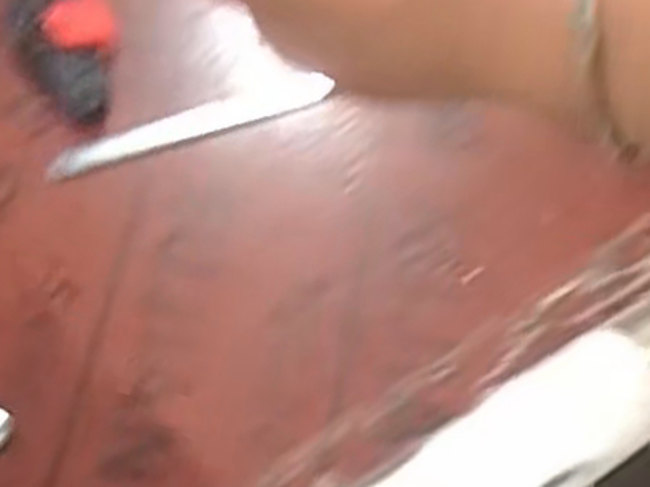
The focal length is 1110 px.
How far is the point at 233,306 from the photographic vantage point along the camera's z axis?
485mm

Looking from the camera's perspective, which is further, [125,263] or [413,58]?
[125,263]

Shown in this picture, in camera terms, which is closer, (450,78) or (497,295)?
(450,78)

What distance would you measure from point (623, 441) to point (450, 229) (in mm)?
118

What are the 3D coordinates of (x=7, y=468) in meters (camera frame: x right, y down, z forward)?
(-0.129, 0.091, 0.440)

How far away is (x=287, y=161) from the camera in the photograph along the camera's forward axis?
0.53m

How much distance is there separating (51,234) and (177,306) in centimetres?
7.4

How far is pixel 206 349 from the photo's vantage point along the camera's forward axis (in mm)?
472

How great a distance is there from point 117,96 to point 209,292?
131 mm

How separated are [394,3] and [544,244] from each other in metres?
0.27

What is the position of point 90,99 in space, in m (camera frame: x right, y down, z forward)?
(-0.120, -0.074, 0.557)

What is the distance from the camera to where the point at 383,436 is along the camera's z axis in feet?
1.45

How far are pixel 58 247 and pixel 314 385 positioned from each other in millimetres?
141

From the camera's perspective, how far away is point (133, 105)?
556mm

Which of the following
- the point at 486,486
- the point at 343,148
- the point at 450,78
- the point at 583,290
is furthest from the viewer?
the point at 343,148

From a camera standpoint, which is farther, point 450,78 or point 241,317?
point 241,317

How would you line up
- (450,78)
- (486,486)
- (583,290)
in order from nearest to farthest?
(450,78) < (486,486) < (583,290)

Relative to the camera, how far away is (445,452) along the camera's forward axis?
43.7 cm

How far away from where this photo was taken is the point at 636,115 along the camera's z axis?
0.712 ft

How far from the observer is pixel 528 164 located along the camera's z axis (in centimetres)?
51.9

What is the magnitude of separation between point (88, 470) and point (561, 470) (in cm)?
18.5

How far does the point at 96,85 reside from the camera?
561mm

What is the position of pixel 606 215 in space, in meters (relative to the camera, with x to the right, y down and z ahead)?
(0.123, -0.012, 0.499)
